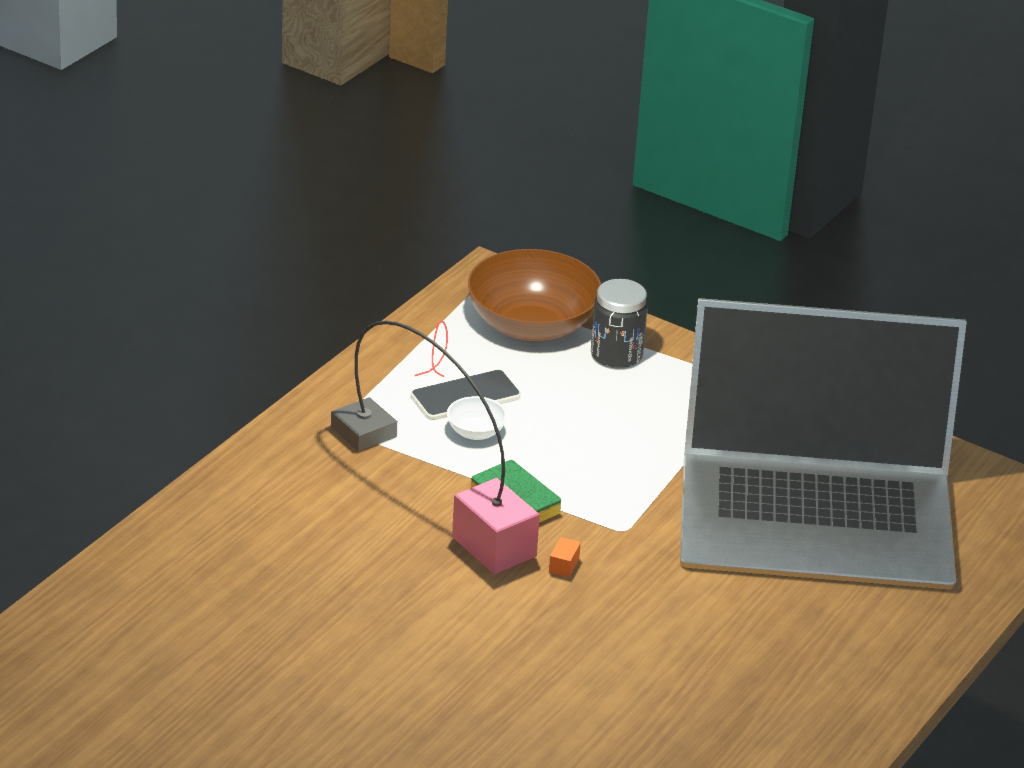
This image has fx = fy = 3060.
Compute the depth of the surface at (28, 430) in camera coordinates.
5.60 m
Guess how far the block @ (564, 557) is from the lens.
3.95 m
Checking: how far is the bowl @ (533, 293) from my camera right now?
4.48 m
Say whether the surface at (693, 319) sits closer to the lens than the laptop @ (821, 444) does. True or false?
false
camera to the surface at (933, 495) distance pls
4.12 m
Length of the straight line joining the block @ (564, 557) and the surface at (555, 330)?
0.49 m
